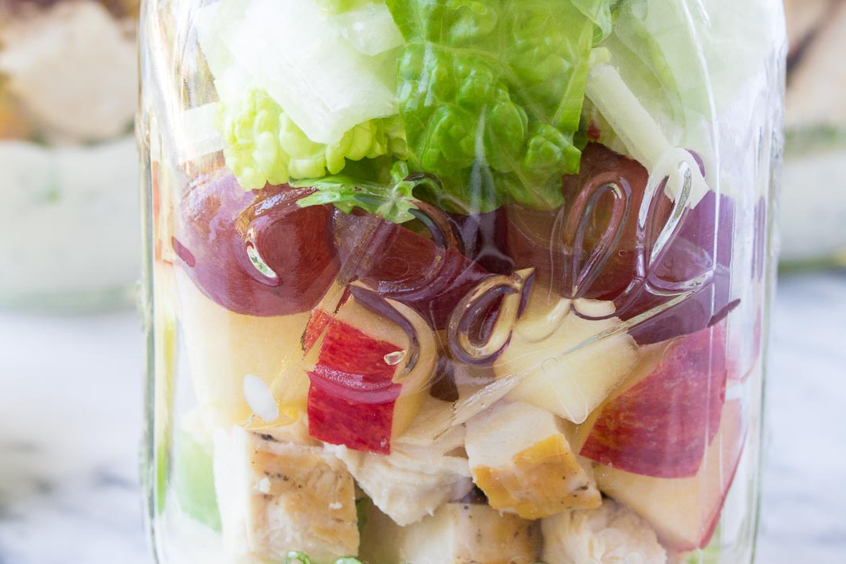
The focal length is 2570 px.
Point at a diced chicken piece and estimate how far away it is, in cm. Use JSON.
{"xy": [456, 544], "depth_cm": 31.5}
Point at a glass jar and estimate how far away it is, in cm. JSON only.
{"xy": [460, 246], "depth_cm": 30.8}
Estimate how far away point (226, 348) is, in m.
0.323
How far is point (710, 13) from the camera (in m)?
0.323
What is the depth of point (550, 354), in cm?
31.1
